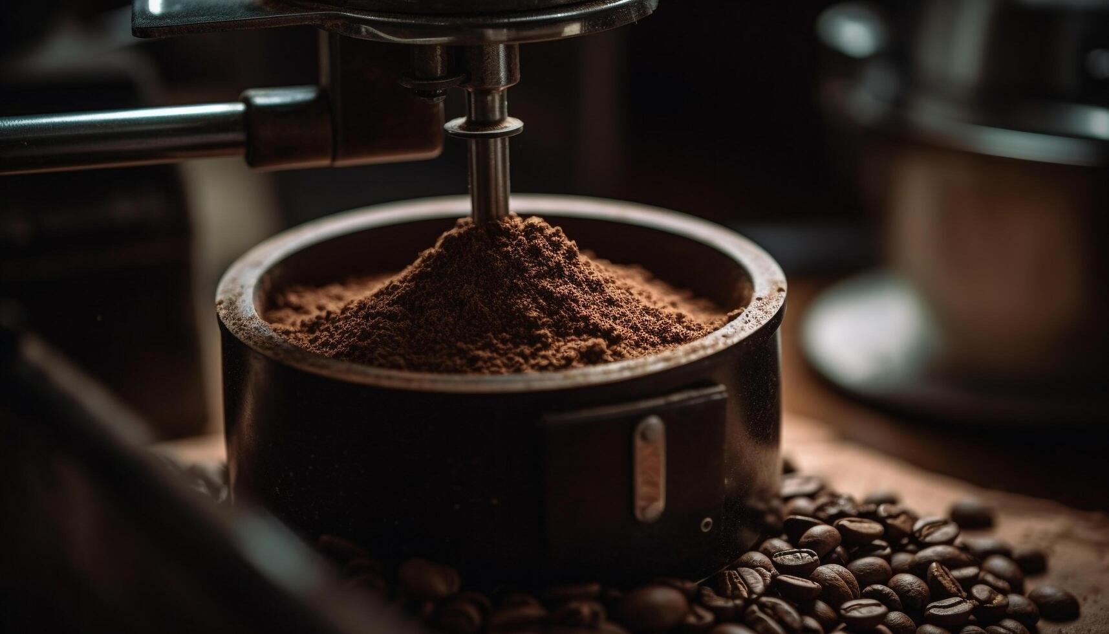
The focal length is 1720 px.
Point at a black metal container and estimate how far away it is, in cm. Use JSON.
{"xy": [515, 431], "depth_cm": 30.5}
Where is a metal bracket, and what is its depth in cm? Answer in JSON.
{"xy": [637, 483], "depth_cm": 31.3}
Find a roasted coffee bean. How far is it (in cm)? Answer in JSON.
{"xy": [941, 557], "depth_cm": 35.3}
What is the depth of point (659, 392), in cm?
31.1
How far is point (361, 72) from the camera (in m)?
0.353
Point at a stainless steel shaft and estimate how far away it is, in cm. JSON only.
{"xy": [488, 127], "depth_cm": 33.0}
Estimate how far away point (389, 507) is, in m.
0.314
